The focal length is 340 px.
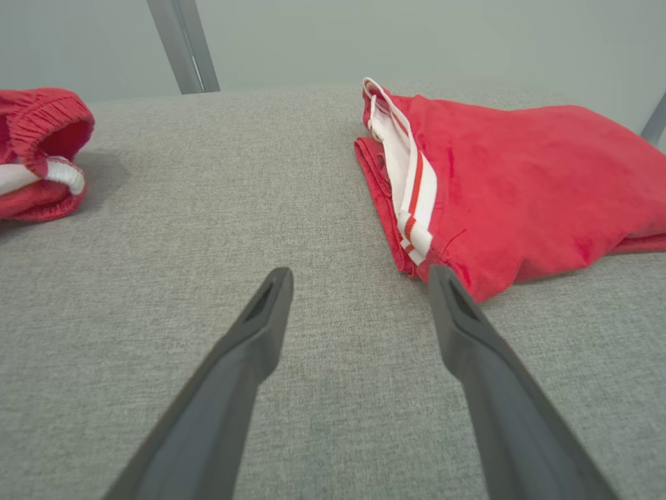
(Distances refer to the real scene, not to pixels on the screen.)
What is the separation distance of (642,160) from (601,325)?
0.13m

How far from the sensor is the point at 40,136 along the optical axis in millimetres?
180

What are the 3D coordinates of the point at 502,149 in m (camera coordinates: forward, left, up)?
(0.209, -0.107, 0.063)

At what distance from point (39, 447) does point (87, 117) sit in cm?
17.4

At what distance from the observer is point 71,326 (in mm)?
162

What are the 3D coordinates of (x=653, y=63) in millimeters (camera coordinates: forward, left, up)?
(617, -639, 373)

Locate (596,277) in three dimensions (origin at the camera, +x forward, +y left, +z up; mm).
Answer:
(173, -141, -15)

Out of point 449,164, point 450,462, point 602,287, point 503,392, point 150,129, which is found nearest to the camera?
point 503,392

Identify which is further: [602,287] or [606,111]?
[606,111]

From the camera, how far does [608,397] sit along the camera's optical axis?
13.5cm

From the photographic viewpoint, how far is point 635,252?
18.3 cm

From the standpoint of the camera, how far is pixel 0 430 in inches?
5.30

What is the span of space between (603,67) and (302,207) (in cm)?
76.3

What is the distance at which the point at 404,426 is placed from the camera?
132mm

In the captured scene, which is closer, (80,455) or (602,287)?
(80,455)

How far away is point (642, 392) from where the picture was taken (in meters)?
0.14

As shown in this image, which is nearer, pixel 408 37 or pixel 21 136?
pixel 21 136

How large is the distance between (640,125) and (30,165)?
1.05 metres

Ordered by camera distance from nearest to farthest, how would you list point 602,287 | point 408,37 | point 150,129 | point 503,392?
point 503,392, point 602,287, point 150,129, point 408,37

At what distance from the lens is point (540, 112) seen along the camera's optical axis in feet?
0.80

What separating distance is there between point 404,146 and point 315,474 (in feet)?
0.56

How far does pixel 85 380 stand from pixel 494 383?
0.531 feet

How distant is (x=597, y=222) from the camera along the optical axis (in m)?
0.17
